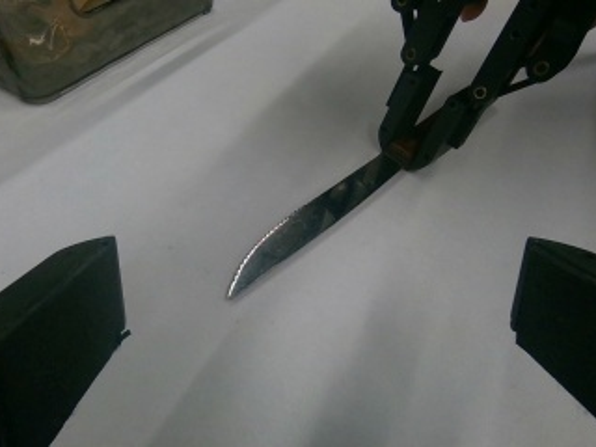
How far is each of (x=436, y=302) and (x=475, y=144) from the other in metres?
0.111

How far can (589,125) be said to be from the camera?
0.256m

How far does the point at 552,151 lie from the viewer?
233 millimetres

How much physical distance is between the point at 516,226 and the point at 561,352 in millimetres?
132

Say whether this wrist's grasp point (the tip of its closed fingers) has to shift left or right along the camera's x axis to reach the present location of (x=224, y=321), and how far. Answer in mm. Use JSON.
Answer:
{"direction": "left", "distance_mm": 30}

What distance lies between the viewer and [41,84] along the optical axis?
18.6cm

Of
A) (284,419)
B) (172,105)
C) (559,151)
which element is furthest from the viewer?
(559,151)

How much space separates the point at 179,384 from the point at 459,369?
0.093m

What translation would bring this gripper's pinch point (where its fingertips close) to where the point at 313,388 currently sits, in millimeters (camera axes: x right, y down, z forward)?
(1, 45, 15)

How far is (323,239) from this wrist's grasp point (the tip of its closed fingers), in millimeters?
53

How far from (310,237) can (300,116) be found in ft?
0.268

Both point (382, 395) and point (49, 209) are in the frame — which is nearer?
point (382, 395)

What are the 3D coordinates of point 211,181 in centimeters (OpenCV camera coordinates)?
(-3.9, -1.9, 17.7)

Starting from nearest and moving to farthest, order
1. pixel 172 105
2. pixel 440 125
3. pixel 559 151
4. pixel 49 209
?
pixel 49 209
pixel 440 125
pixel 172 105
pixel 559 151

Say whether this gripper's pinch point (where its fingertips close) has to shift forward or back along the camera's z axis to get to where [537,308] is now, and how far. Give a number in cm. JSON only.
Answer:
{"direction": "back", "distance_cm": 3.8}

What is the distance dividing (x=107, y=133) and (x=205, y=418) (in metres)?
0.136

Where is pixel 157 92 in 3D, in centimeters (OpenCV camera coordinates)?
(-7.5, -7.0, 21.1)

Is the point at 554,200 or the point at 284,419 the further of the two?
the point at 554,200

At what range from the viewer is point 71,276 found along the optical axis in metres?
0.067

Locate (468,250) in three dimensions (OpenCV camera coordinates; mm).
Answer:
(72, 12, 176)

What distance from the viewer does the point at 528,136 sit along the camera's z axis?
238 mm

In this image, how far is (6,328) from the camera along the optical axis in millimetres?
53

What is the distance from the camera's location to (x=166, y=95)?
211 mm

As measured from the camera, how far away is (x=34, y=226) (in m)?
0.148

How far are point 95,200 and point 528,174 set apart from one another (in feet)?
0.692

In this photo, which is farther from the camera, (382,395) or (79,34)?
(79,34)

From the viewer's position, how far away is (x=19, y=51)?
171 mm
